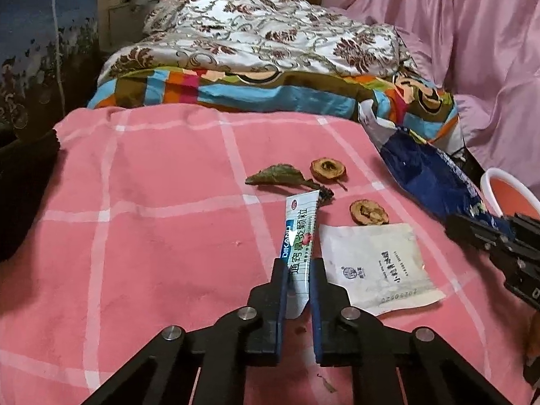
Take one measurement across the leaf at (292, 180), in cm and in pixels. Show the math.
Real span ≈ 5.5 cm
Edges: (258, 172), (331, 190)
Apparent span = √((331 − 258)² + (190 − 172)²) = 75 px
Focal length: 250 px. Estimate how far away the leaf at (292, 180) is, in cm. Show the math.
Distance from the camera = focal length × real span / apparent span = 250 × 5.5 / 75 = 18.3 cm
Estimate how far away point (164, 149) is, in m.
0.175
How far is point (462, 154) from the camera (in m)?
0.711
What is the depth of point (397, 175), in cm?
18.6
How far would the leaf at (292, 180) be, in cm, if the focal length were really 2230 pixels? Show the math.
Distance from the camera = focal length × real span / apparent span = 2230 × 5.5 / 75 = 163.5 cm
